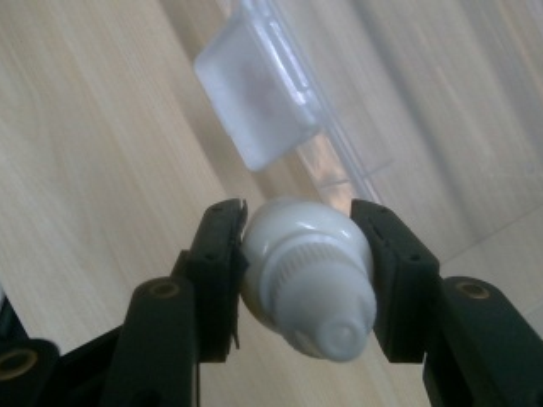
Measured across, the small white bottle comes to 2.8 cm.
The small white bottle lies at roughly 7.0 cm from the camera.
